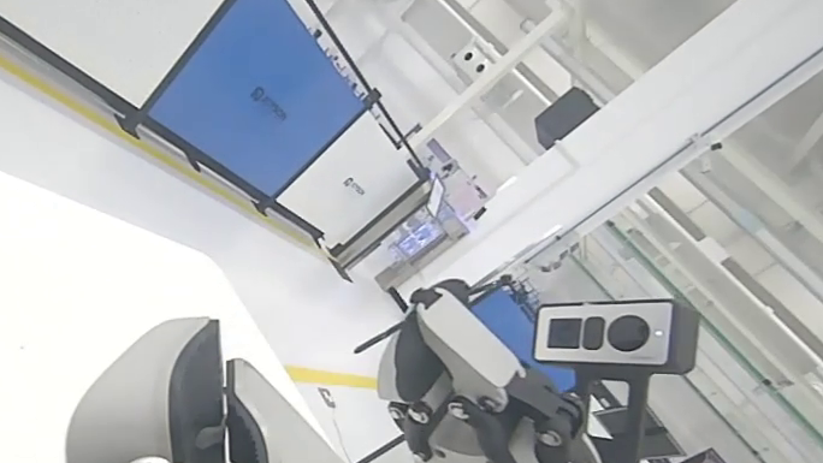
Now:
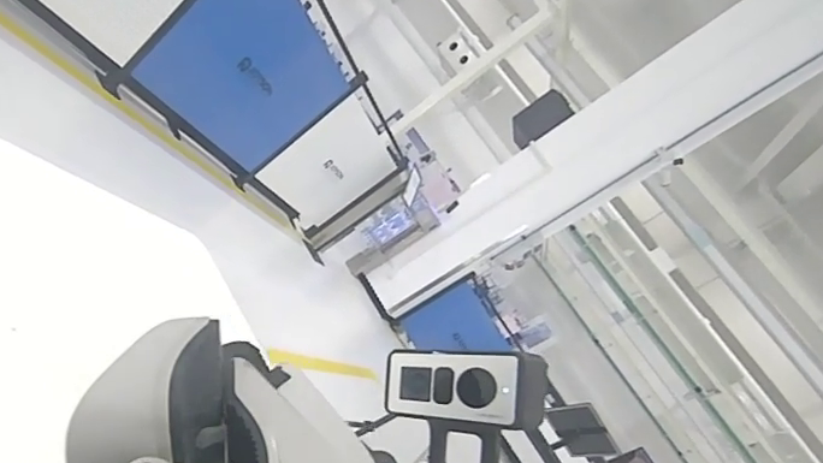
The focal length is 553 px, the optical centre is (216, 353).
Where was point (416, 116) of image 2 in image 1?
[435, 127]
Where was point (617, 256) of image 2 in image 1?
[663, 250]
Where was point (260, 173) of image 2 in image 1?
[281, 197]
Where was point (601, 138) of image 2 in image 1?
[630, 130]
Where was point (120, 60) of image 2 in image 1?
[137, 102]
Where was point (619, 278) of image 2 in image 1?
[667, 272]
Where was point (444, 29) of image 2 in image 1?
[457, 40]
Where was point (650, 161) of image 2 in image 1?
[685, 149]
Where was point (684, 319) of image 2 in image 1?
[745, 310]
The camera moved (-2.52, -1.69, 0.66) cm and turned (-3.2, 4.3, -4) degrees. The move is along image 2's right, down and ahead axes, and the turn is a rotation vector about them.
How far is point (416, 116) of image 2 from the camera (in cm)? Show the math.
Same point in image 1: (435, 127)
Lens distortion: small
Corrected for the turn = (435, 127) rotated by (3.2, -4.3, 4) degrees = (409, 111)
Shift in x = 409 − 416 = -7 px, too small to triangulate
Depth by eye ≈ 398.1 cm
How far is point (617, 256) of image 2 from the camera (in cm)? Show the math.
Same point in image 1: (663, 250)
Lens distortion: small
Corrected for the turn = (663, 250) rotated by (3.2, -4.3, 4) degrees = (609, 253)
Shift in x = 609 − 617 = -8 px, too small to triangulate
Depth by eye ≈ 418.9 cm
